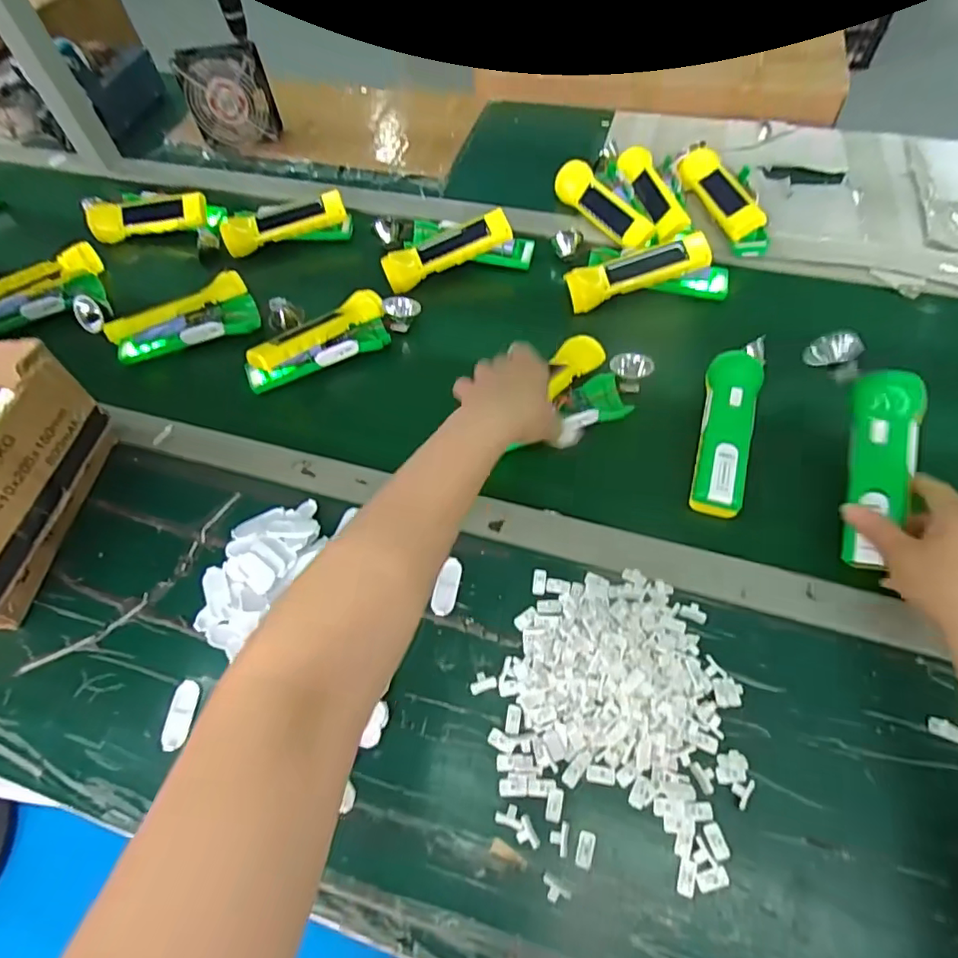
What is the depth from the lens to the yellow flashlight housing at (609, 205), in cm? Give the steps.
Edge pixels: (559, 169), (644, 246)
Actual span across the line of sight ≈ 14.9 cm
Span in pixels = √((644 − 559)² + (246 − 169)²) = 115 px
Focal length ≈ 550 px
Depth = focal length × actual span / span in pixels = 550 × 14.9 / 115 = 71.3 cm
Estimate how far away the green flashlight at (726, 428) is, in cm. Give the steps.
Edge pixels: (752, 341), (723, 519)
Actual span across the line of sight ≈ 17.1 cm
Span in pixels = √((752 − 723)² + (519 − 341)²) = 180 px
Depth = focal length × actual span / span in pixels = 550 × 17.1 / 180 = 52.2 cm
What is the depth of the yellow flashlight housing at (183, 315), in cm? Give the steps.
Edge pixels: (117, 358), (253, 297)
Actual span across the line of sight ≈ 18.9 cm
Span in pixels = √((253 − 117)² + (358 − 297)²) = 149 px
Depth = focal length × actual span / span in pixels = 550 × 18.9 / 149 = 69.8 cm
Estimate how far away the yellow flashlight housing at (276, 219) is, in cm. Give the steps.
Edge pixels: (221, 240), (345, 207)
Actual span across the line of sight ≈ 17.9 cm
Span in pixels = √((345 − 221)² + (240 − 207)²) = 128 px
Depth = focal length × actual span / span in pixels = 550 × 17.9 / 128 = 76.9 cm
